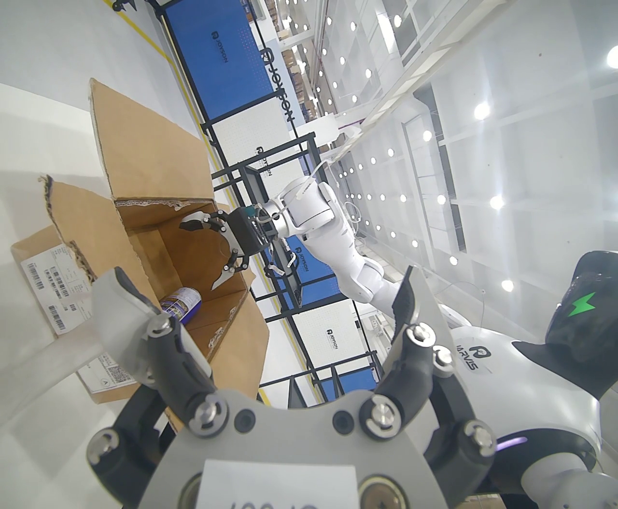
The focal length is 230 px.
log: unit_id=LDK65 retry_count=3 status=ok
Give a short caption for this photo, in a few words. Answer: Robot arm reaching into a cardboard box
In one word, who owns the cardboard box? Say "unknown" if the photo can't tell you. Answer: Unknown
How far is point (402, 124) from me, looking through this camera, in feet? Round it. Answer: 16
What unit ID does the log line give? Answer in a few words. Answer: The unit ID is LDK65
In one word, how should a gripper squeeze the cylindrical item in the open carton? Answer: Gently
